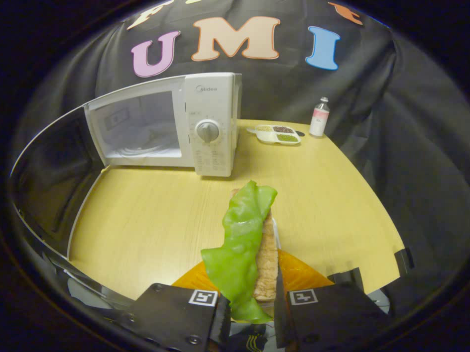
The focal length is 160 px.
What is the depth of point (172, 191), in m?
0.327
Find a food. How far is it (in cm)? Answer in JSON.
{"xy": [250, 243], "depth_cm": 9.0}
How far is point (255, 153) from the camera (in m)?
0.483
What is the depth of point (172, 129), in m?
0.396
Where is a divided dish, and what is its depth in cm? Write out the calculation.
Pixel: (277, 134)
Endpoints: (250, 132), (299, 136)
Span in pixels = √((299 - 250)² + (136 - 132)²) = 49 px
True span ≈ 19.4 cm
Distance from the camera = focal length · true span / span in pixels = 160 · 19.4 / 49 = 63.3 cm
